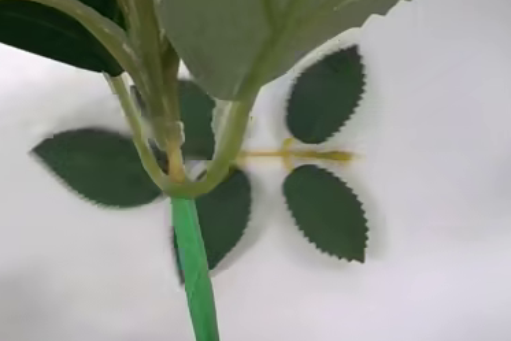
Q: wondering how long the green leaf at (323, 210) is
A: 4.5 cm
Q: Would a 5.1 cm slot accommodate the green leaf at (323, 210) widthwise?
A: Yes
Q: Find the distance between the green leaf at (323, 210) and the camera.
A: 22.2 cm
